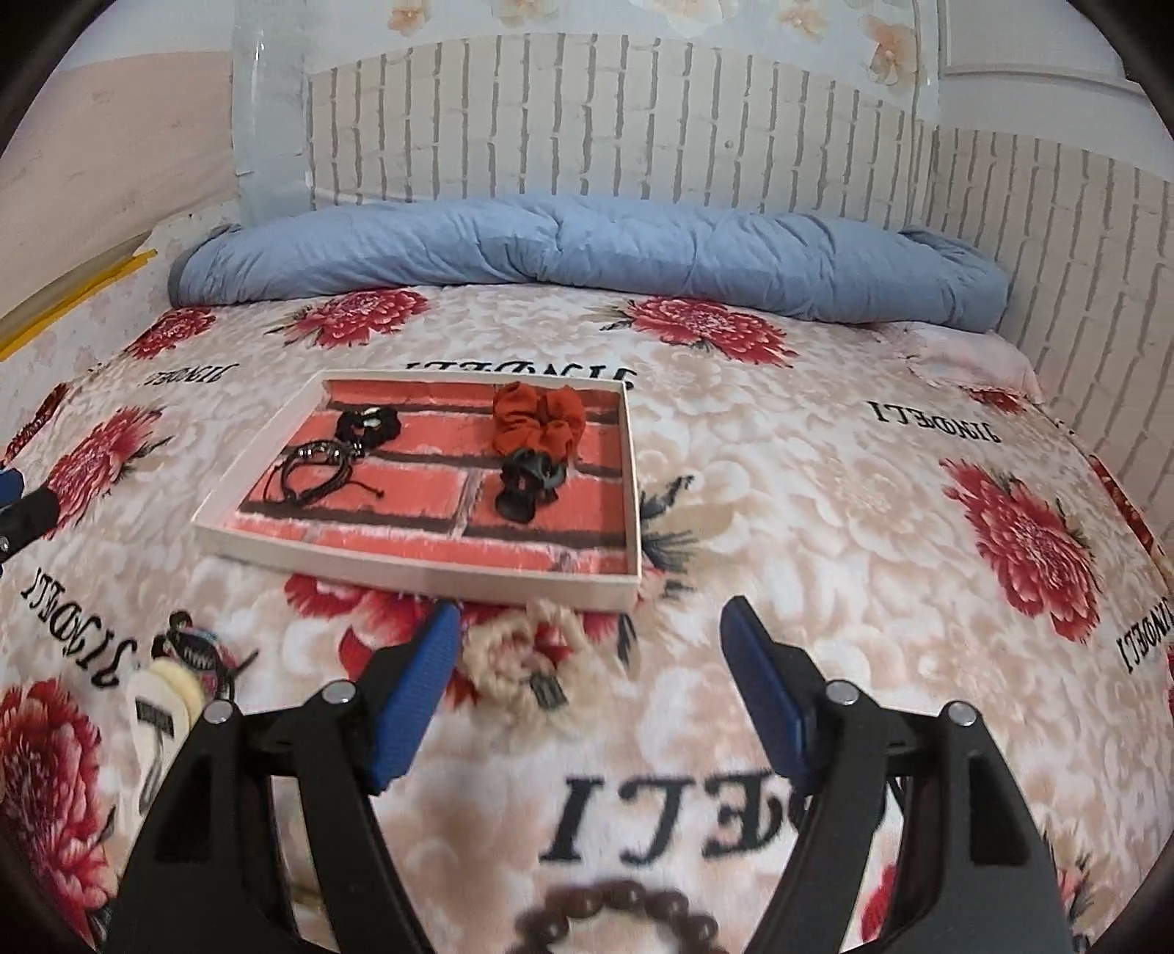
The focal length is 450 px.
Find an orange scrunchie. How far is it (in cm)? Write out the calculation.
Position in the image: (548, 422)
Edges: (494, 418), (584, 427)
Apparent size = sqrt((584 - 494)^2 + (427 - 418)^2) = 90 px
True size ≈ 7.5 cm
Depth = focal length * true size / apparent size = 450 * 7.5 / 90 = 37.5 cm
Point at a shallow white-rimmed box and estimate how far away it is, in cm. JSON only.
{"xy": [580, 591], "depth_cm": 25.2}
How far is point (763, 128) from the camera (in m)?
0.846
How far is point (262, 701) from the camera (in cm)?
19.0
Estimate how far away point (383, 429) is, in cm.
37.3
